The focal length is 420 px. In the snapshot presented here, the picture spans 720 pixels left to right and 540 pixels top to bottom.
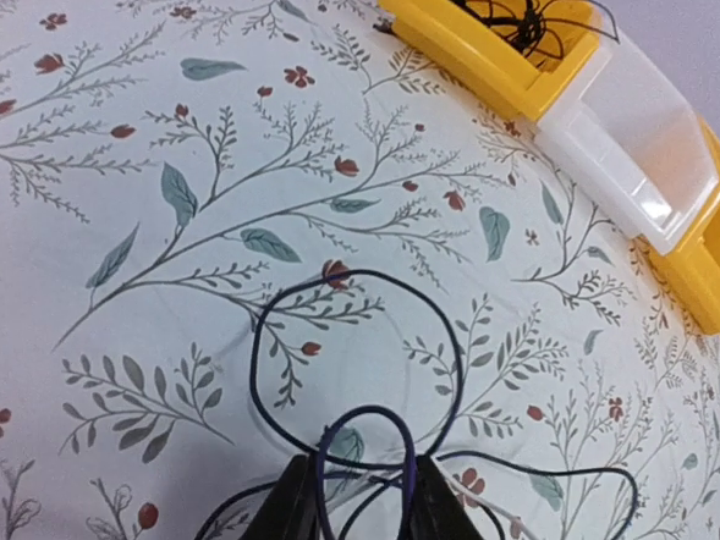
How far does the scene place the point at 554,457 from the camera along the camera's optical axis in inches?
6.06

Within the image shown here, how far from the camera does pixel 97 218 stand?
0.125 meters

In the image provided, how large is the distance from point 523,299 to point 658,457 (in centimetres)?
13.1

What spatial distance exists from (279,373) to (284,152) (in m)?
0.092

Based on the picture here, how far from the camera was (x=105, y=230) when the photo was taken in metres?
0.125

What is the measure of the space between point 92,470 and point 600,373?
0.725 feet

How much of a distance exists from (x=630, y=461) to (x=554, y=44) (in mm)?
266

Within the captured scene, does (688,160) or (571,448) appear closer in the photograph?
(571,448)

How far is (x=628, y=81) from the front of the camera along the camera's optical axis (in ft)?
0.961

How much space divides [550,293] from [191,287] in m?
0.165

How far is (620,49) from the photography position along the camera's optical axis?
11.03 inches

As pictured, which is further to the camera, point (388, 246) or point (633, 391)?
point (633, 391)

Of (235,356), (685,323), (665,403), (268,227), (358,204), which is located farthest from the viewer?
(685,323)

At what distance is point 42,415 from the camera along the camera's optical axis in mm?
93

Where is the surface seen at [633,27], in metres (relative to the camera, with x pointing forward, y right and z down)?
(0.439, 0.395, -0.347)

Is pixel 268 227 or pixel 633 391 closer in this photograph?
pixel 268 227

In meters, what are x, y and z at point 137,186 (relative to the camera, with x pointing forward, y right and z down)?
(0.137, -0.082, -0.030)

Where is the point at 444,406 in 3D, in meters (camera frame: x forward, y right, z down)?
(0.146, 0.031, 0.050)

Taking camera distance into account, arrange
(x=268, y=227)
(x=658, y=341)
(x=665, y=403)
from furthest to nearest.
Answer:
(x=658, y=341) > (x=665, y=403) > (x=268, y=227)

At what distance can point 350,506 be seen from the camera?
0.387 ft

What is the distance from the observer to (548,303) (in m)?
0.191

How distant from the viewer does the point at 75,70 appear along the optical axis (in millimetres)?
146

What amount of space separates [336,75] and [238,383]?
0.540ft
